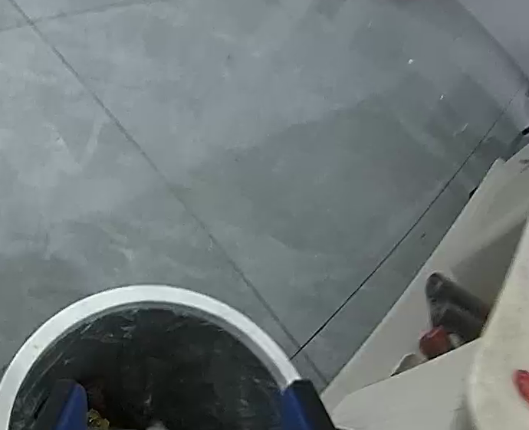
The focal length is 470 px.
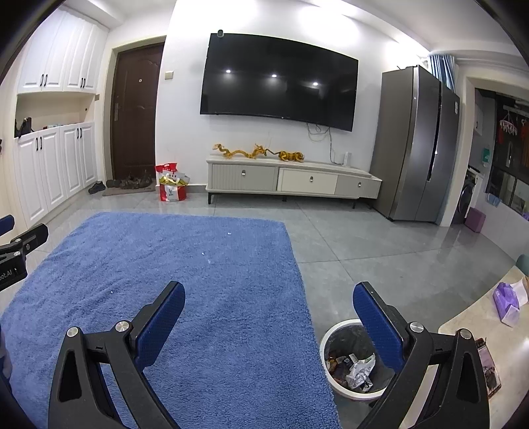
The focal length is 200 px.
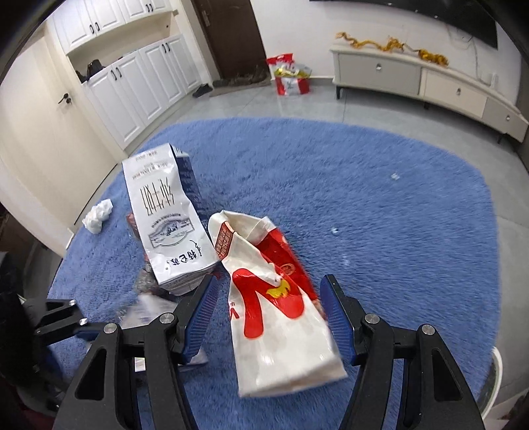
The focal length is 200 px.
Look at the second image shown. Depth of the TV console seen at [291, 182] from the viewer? 1.842 meters
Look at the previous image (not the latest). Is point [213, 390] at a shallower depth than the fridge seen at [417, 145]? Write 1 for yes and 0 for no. 1
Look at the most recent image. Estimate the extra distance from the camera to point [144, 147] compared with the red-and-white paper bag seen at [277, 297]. 0.245 meters
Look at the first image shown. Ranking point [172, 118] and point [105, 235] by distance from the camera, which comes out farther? point [172, 118]
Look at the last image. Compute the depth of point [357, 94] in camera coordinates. 1.252 meters
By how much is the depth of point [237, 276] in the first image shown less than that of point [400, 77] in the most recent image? 0.160 meters
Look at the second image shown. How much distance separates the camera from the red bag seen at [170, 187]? 1.736 meters
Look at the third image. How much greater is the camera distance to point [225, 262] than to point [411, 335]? 0.070 meters
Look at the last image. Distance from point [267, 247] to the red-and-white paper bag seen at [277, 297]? 0.033 meters
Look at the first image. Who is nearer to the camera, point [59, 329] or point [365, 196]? point [59, 329]
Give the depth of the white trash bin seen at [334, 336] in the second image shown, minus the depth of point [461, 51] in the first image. -1.786 meters
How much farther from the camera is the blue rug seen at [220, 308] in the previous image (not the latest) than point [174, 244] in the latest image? 0.126 meters
